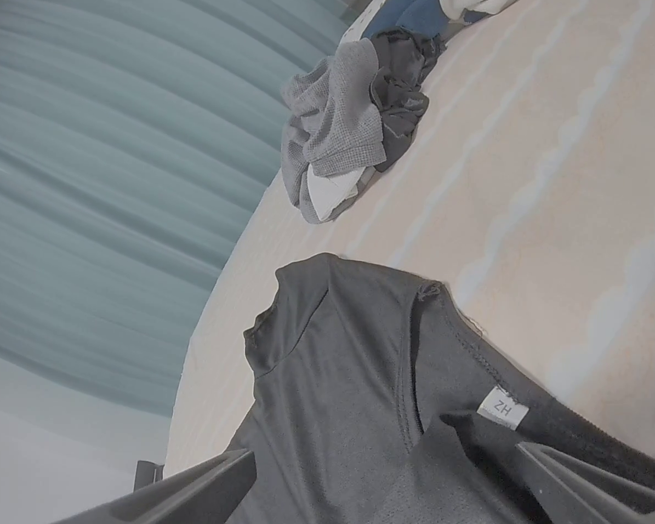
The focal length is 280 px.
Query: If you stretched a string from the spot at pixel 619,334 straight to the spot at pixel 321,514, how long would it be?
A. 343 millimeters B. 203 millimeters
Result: B
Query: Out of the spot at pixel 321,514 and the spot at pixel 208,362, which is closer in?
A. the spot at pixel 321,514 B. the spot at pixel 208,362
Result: A
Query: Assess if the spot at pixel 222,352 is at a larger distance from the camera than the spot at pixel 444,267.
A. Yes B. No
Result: A
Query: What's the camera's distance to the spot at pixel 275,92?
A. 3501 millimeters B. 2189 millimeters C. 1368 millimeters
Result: C
